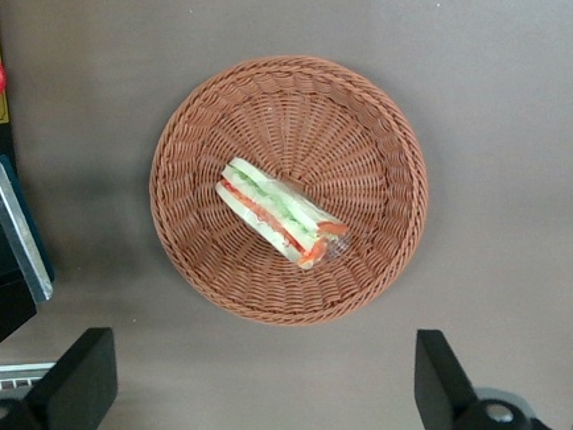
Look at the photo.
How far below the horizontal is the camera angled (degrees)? 73
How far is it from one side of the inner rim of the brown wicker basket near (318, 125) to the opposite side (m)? 0.275
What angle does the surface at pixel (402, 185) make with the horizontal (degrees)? 60
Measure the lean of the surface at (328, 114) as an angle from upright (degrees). 87
